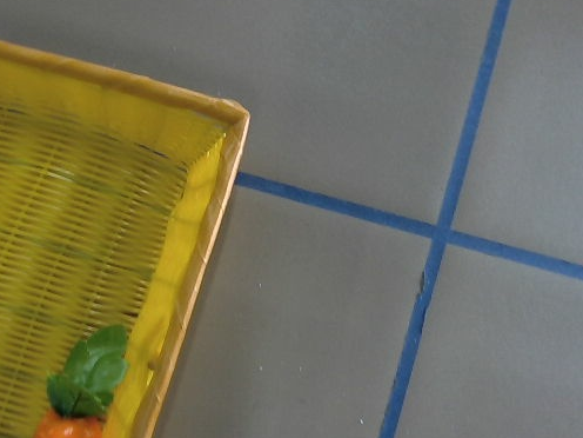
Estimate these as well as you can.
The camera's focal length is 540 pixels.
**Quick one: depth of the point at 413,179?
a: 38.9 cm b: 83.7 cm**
a

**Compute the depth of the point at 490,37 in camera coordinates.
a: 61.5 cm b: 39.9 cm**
b

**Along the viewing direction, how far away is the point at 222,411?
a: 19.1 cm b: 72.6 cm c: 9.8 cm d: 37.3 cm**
d

